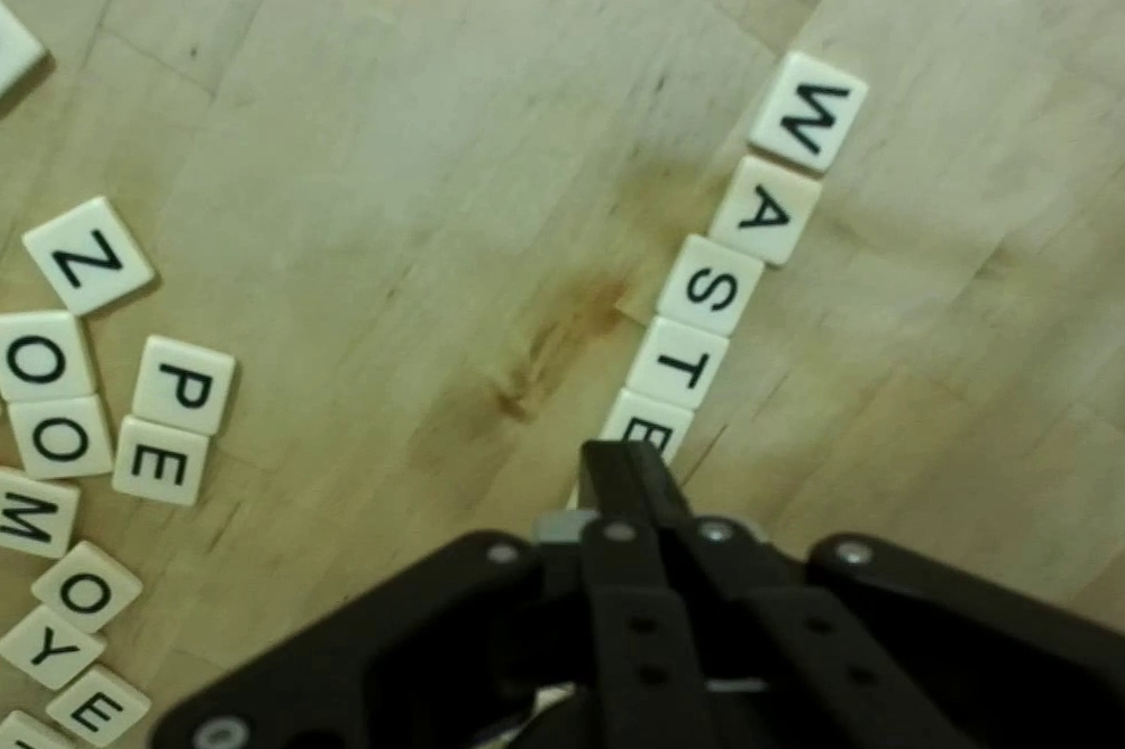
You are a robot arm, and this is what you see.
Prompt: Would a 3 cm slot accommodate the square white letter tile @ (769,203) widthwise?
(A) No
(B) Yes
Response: B

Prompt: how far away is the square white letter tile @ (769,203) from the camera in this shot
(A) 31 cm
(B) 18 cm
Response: B

